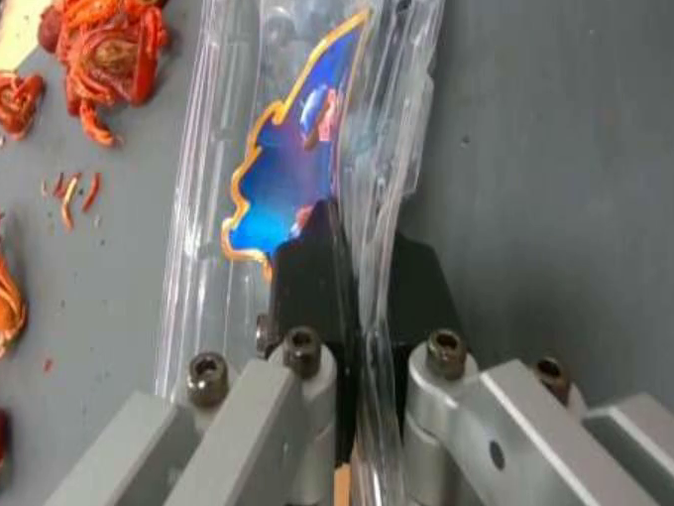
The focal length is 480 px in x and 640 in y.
(1) Which is the more faraway one, the point at [258, 482] or the point at [258, 225]? Tell me briefly.
Solution: The point at [258, 225] is the farther one.
(2) What is the depth value of the point at [505, 88]? Give it in inches. Tell me briefly.
Solution: That's 5.7 inches.
(3) What's the range from the camera to the blue-and-orange label at [294, 154]? Give it in inches. Tell me briefly.
Solution: It's 6.0 inches away.
(4) camera to the point at [0, 108] distance pls
Give it in inches. Tell me briefly.
Solution: It's about 14.3 inches away.
(5) Compute the norm of the vector from the blue-and-orange label at [294, 154] to the point at [505, 88]. Give it in inches. Tell me briefly.
Solution: Approximately 2.6 inches.
(6) How far is it from the point at [0, 108] over to the point at [258, 225]? Give it in inches. Tell me briefly.
Solution: Approximately 13.1 inches.
(7) What depth would a depth sensor at the camera report for the point at [474, 132]? Give it in inches. Tell me briefly.
Solution: Roughly 5.8 inches from the viewpoint.
(8) distance from the point at [436, 278] to the point at [258, 482]? Give it in inches. Tell me briefly.
Solution: I'd say 2.2 inches.
